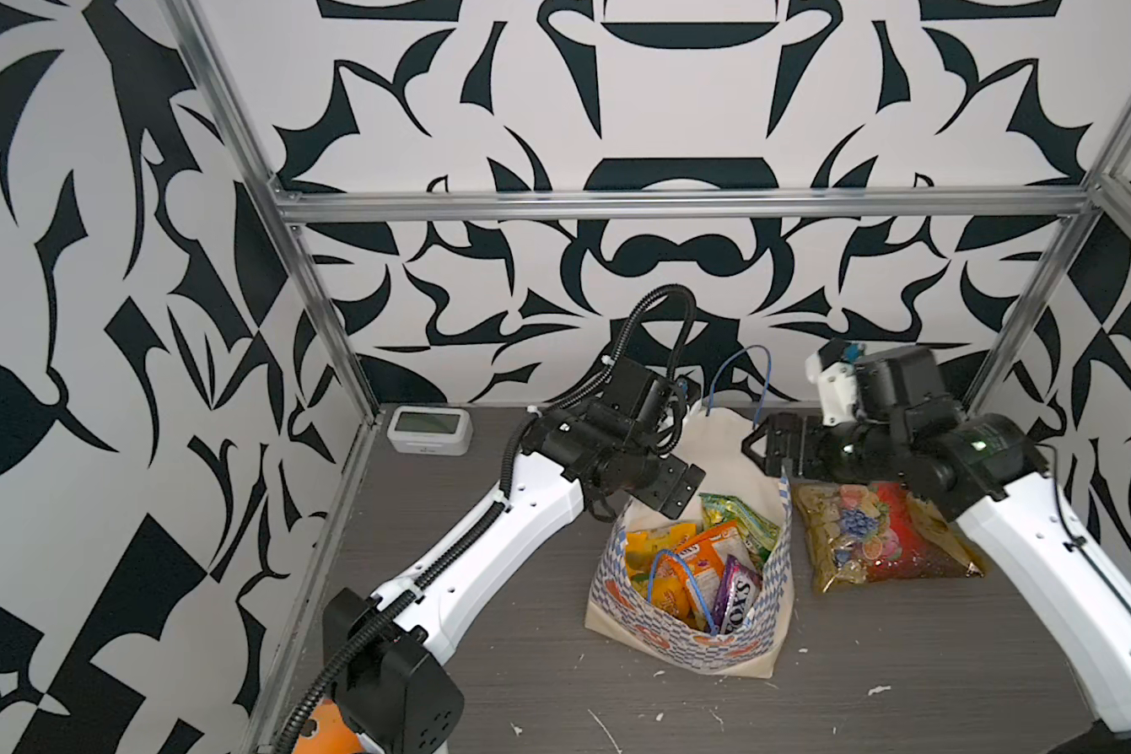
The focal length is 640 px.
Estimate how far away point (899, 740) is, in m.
0.841
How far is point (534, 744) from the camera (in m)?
0.856
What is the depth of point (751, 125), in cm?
88.5
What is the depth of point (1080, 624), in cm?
44.6
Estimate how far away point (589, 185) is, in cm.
94.9
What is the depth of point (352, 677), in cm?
48.5
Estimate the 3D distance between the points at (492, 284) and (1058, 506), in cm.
89.5
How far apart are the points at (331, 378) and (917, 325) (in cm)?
106.9
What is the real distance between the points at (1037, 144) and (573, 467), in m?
0.847
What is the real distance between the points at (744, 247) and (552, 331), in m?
0.369
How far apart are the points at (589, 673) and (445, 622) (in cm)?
48.2
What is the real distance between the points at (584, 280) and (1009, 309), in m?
0.742
